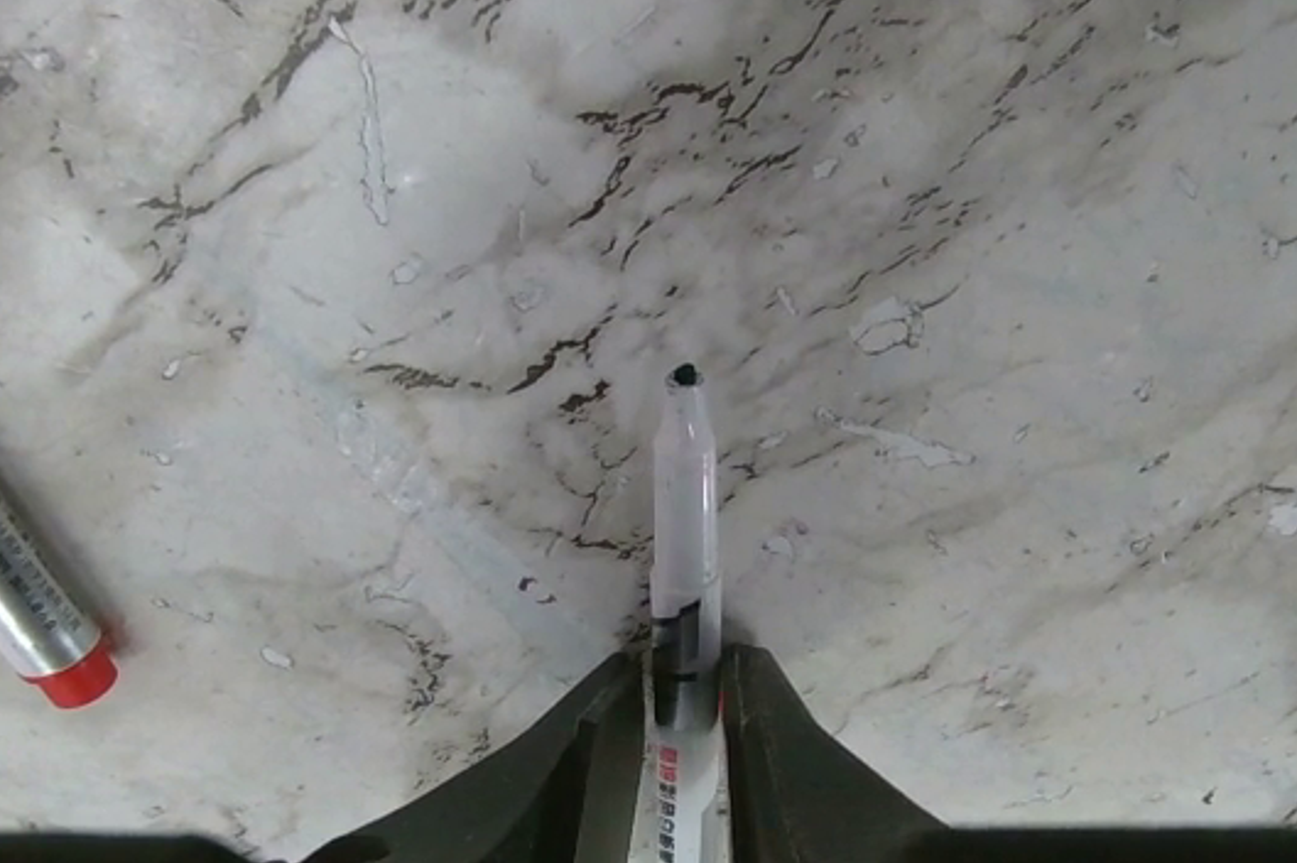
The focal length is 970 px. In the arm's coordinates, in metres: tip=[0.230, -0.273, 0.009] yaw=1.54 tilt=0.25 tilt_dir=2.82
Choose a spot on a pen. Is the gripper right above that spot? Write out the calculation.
Pen: at (682, 582)
Where the gripper would land: (676, 666)
Offset right in the picture ≈ 0.001 m
Offset up in the picture ≈ 0.019 m
Picture right, in the arm's axes = (cos(yaw), sin(yaw)) = (cos(1.54), sin(1.54)) = (0.031, 1.000)
Picture up, in the arm's axes = (-sin(yaw), cos(yaw)) = (-1.000, 0.031)
Move = offset right * picture right + offset up * picture up = 0.001 * (0.031, 1.000) + 0.019 * (-1.000, 0.031) = (-0.019, 0.002) m
Goal = tip + move = (0.230, -0.273) + (-0.019, 0.002) = (0.211, -0.271) m
Distance to move = sqrt((-0.019)^2 + 0.002^2) = 0.019 m
Lined up (within 0.02 m)? 0.019 < 0.02, so yes
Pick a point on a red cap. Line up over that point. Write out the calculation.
Red cap: at (79, 682)
Where the gripper would land: (676, 666)
Offset right in the picture ≈ -0.082 m
Offset up in the picture ≈ 0.010 m
Picture right, in the arm's axes = (cos(yaw), sin(yaw)) = (cos(1.54), sin(1.54)) = (0.031, 1.000)
Picture up, in the arm's axes = (-sin(yaw), cos(yaw)) = (-1.000, 0.031)
Move = offset right * picture right + offset up * picture up = -0.082 * (0.031, 1.000) + 0.010 * (-1.000, 0.031) = (-0.013, -0.082) m
Goal = tip + move = (0.230, -0.273) + (-0.013, -0.082) = (0.217, -0.355) m
Distance to move = sqrt((-0.013)^2 + (-0.082)^2) = 0.083 m
Lined up before moving (within 0.02 m)? 0.083 >= 0.02, so no
